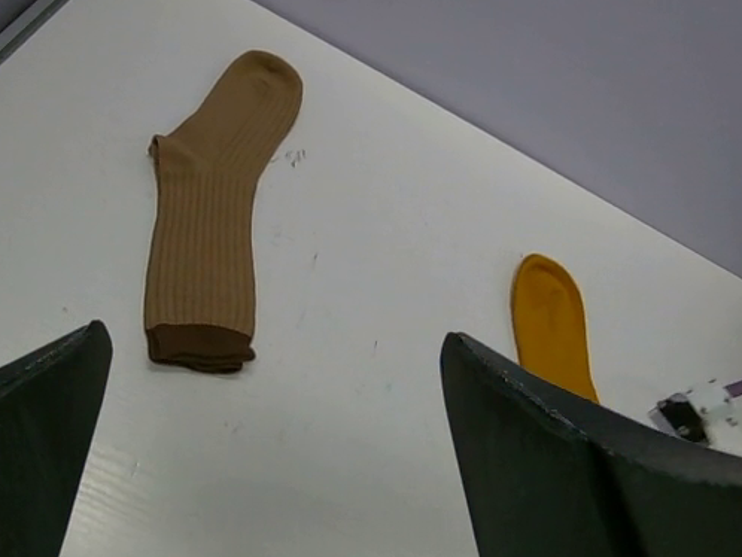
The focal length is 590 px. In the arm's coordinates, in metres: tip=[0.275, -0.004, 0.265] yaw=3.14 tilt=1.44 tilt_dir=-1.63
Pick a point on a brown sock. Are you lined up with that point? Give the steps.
Brown sock: pixel (212, 161)
Going straight down, the gripper lands at: (135, 504)
Gap right in the picture ≈ 0.019 m
Gap up in the picture ≈ 0.261 m
Picture right, in the arm's axes = (cos(yaw), sin(yaw)) = (cos(3.14), sin(3.14)) = (-1.000, 0.002)
Picture up, in the arm's axes = (-sin(yaw), cos(yaw)) = (-0.002, -1.000)
Move = gap right * picture right + gap up * picture up = 0.019 * (-1.000, 0.002) + 0.261 * (-0.002, -1.000) = (-0.020, -0.261) m
New position = tip + move = (0.275, -0.004) + (-0.020, -0.261) = (0.255, -0.265) m
Length of the move = sqrt((-0.020)^2 + (-0.261)^2) = 0.262 m
Lined up (within 0.02 m)? 0.262 >= 0.02, so no
